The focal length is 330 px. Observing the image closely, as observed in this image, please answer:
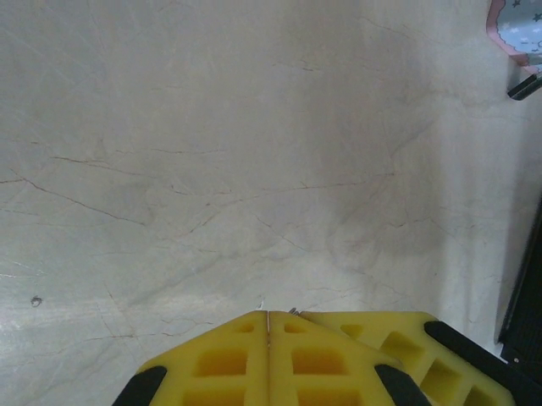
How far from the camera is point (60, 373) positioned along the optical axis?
176mm

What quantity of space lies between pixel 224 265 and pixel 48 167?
4.47 inches

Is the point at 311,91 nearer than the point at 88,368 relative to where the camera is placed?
No

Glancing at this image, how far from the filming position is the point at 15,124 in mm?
144

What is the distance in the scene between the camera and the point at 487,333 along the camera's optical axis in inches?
19.19

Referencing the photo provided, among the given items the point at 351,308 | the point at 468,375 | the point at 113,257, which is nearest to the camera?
the point at 468,375

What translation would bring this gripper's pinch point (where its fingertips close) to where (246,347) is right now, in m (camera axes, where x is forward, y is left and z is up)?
(-0.023, 0.005, 0.005)

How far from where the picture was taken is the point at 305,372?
0.072 m

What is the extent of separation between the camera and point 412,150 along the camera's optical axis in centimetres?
29.8

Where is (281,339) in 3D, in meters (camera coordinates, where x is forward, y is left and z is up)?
(0.072, -0.003, -0.030)

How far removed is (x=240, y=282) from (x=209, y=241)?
1.58 inches

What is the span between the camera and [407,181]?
0.997ft

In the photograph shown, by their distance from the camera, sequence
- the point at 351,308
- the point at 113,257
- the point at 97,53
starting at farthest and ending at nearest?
the point at 351,308, the point at 113,257, the point at 97,53

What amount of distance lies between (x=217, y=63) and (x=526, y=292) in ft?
1.824

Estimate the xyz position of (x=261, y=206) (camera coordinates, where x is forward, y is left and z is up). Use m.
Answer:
(0.223, 0.003, -0.002)

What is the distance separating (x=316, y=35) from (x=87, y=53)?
0.139m

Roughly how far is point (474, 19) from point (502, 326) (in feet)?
1.484

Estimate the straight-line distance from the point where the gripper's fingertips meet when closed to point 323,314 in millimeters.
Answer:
20

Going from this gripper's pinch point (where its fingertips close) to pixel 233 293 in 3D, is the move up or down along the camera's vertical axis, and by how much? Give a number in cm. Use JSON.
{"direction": "down", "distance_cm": 2.6}

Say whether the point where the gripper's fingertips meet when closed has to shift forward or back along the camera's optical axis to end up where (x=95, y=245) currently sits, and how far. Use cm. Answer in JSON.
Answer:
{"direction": "forward", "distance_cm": 8.0}

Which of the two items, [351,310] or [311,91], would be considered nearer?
[311,91]

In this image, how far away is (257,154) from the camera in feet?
0.698

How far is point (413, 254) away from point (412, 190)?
6.9 centimetres

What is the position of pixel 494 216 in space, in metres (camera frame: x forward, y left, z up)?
(0.416, -0.288, -0.015)

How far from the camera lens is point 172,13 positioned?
0.168 metres

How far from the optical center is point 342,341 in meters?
0.072

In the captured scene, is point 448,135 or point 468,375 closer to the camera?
point 468,375
